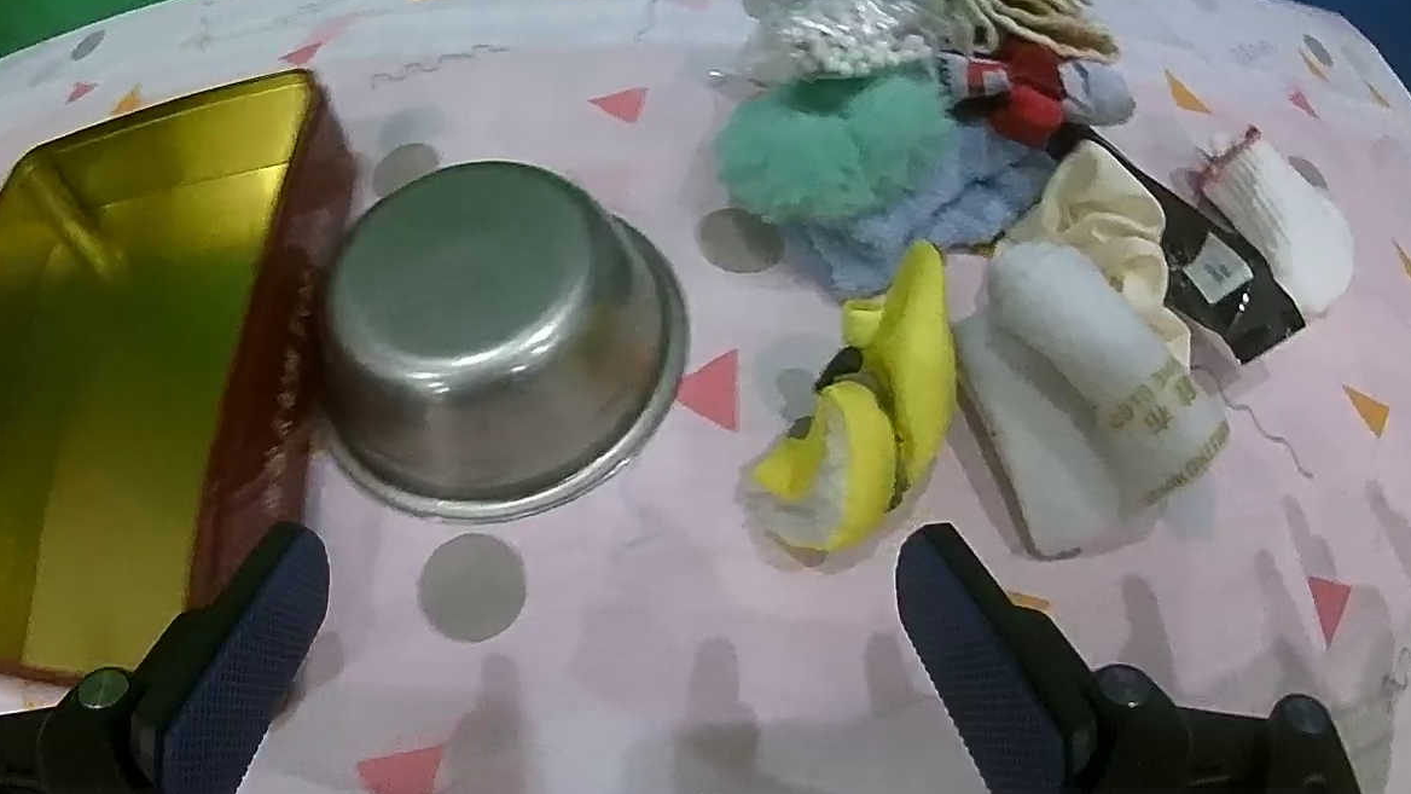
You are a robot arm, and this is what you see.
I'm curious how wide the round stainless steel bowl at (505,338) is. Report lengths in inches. 4.4 inches
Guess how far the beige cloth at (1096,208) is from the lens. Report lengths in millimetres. 207 millimetres
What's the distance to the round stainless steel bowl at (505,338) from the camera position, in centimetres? 19.8 centimetres
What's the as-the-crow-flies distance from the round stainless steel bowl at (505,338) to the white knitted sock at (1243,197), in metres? 0.303 metres
